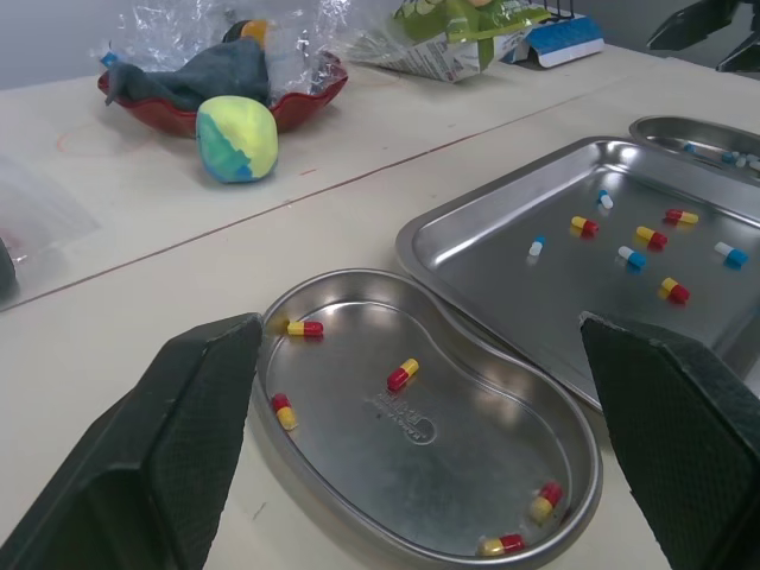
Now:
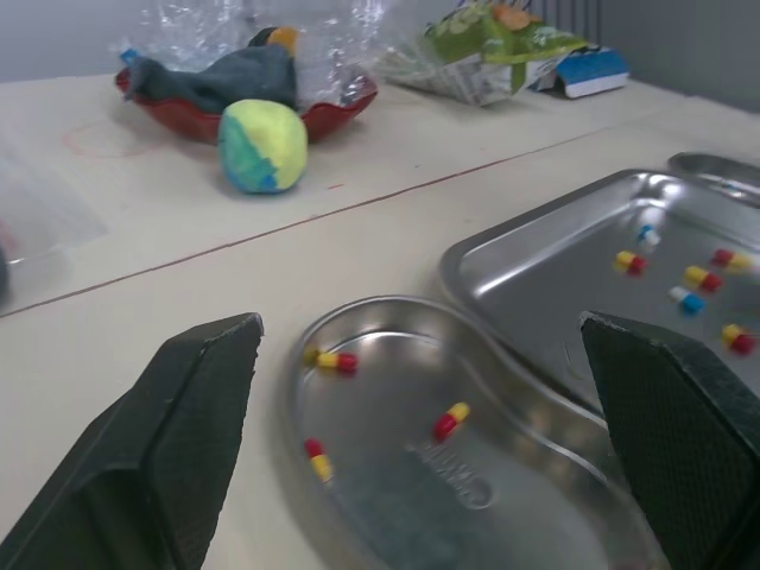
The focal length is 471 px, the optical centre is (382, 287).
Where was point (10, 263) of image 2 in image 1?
[14, 260]
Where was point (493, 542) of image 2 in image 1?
[433, 470]
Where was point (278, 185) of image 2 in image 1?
[253, 175]
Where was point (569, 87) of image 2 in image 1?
[542, 57]
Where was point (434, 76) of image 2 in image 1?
[406, 57]
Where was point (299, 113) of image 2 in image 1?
[271, 105]
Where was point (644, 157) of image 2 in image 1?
[610, 123]
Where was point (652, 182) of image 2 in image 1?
[610, 148]
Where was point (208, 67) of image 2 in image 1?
[183, 65]
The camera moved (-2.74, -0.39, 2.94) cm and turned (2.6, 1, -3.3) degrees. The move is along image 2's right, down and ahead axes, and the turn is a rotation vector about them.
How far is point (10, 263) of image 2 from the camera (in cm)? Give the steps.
In image 1: (14, 260)
Lens distortion: small
With the camera's turn undone = (14, 260) rotated by (-2.6, -1, 3.3) degrees = (3, 260)
Shift in x = 3 - 10 = -7 px, too small to triangulate
Depth ≈ 26.6 cm
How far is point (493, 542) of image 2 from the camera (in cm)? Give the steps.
In image 1: (433, 470)
Lens distortion: small
With the camera's turn undone = (433, 470) rotated by (-2.6, -1, 3.3) degrees = (414, 497)
Shift in x = 414 - 493 = -79 px
Pixels from centre = 414 - 382 = 32 px
Depth = (focal length · move right - pixels from centre · move ahead) / shift = (471 · (-2.74) - 32 · 2.94) / (-79) = (-1290.54 - 94.08) / (-79) = -1384.62 / (-79) = 17.5 cm
